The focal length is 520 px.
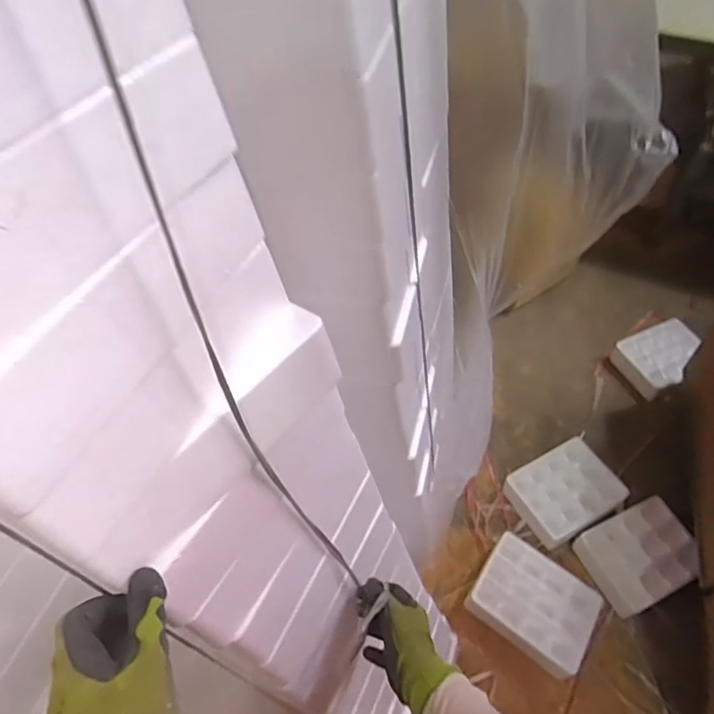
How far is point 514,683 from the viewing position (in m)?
1.09

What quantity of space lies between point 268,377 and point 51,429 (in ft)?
0.53

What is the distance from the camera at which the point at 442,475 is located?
949 millimetres

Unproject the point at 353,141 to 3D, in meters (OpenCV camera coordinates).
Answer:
(-0.002, -0.158, 0.376)

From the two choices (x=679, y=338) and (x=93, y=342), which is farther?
(x=679, y=338)

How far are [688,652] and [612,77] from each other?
1.11 metres

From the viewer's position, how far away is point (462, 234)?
0.89m

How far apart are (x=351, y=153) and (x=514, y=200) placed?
42.8 cm

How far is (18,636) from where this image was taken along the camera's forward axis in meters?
0.50

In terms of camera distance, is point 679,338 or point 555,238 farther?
point 679,338

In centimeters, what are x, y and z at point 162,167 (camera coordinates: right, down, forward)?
(-10.7, -10.5, 28.4)

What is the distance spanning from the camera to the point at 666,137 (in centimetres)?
66.4

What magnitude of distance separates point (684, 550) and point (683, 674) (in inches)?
9.62

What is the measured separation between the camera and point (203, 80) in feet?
0.97

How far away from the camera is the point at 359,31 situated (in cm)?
32.1

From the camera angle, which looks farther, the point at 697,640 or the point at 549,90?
the point at 697,640

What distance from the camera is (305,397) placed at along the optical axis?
449 millimetres

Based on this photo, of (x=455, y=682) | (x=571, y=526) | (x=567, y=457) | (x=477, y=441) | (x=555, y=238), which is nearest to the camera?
(x=455, y=682)

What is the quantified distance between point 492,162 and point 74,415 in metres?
0.68

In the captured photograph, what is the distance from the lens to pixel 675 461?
1263 millimetres

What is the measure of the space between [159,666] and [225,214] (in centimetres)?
29.6

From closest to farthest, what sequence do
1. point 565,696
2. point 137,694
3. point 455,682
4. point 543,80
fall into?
point 137,694, point 455,682, point 543,80, point 565,696

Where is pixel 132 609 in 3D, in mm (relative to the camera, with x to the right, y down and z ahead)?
(-153, 172, 364)
